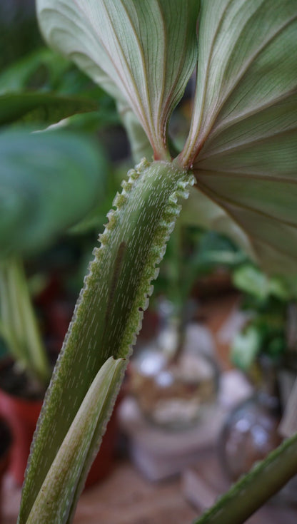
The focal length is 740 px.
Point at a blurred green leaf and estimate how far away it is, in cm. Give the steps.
Position in the image: (245, 347)
Endpoints: (238, 367), (253, 326)
Span in pixels = √((253 - 238)² + (367 - 326)²) = 44 px
Real span ≈ 4.6 cm
Depth = focal length × real span / span in pixels = 740 × 4.6 / 44 = 77.4 cm
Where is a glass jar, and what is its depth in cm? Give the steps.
Position in the image: (175, 376)
Endpoints: (170, 429), (172, 309)
Span in pixels = √((172 - 170)² + (429 - 309)²) = 120 px
Real span ≈ 14.3 cm
Depth = focal length × real span / span in pixels = 740 × 14.3 / 120 = 88.2 cm
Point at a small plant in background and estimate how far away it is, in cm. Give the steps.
Position in the image: (262, 317)
Endpoints: (246, 370), (263, 273)
Span in pixels = √((263 - 246)² + (370 - 273)²) = 98 px
Real span ≈ 10.4 cm
Depth = focal length × real span / span in pixels = 740 × 10.4 / 98 = 78.5 cm
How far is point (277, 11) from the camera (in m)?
0.466
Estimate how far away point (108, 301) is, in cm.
49.4
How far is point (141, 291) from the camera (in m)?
0.496
